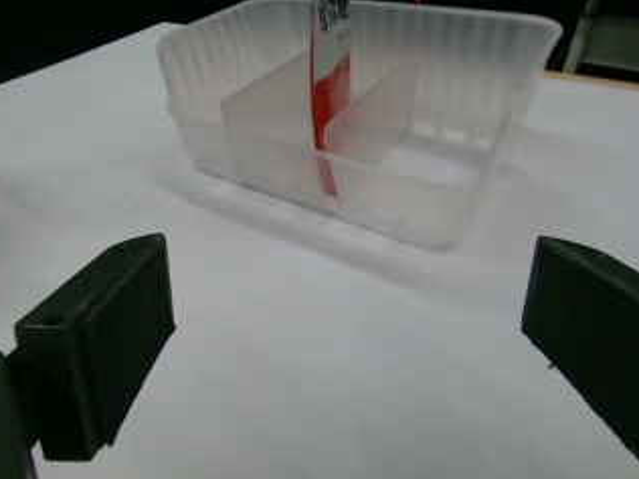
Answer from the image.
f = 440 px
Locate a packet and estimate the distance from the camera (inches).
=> (330, 89), 10.3 inches
